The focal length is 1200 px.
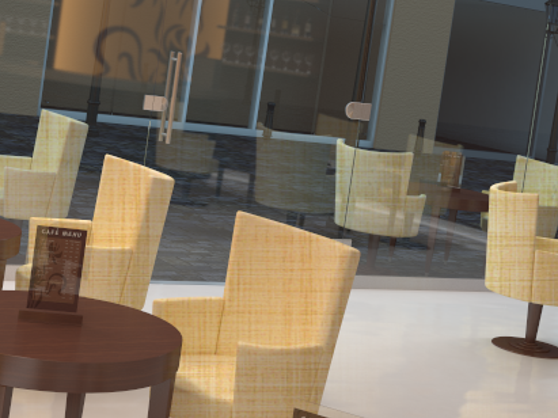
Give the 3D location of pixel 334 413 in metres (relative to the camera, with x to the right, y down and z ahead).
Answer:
(0.11, 0.39, 2.33)

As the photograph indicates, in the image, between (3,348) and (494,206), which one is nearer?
(3,348)

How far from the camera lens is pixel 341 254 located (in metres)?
4.23

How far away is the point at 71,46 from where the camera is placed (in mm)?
7472

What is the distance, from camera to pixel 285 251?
15.5 feet

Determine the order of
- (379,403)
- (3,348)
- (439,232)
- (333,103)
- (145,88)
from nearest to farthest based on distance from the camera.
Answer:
(3,348)
(379,403)
(145,88)
(333,103)
(439,232)

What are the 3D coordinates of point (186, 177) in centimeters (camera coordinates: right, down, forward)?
(-62, -22, 805)

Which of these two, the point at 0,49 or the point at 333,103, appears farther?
the point at 333,103

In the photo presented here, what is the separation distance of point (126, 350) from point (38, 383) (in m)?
0.32

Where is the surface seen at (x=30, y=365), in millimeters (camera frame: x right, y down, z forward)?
(-727, 456, 3570)

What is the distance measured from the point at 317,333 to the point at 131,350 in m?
0.95

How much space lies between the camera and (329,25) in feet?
27.5

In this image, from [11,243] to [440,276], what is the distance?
4634mm

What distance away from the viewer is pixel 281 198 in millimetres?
8453

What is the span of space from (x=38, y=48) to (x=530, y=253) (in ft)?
10.7

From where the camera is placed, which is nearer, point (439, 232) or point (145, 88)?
point (145, 88)

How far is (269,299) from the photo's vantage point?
4737 mm

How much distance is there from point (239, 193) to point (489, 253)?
176 centimetres

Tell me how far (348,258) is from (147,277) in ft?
5.70

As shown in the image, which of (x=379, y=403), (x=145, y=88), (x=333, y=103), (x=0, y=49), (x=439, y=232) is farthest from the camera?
(x=439, y=232)

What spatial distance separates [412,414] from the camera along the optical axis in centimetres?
596

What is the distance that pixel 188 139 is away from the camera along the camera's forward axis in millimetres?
8002

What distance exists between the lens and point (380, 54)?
8647 millimetres
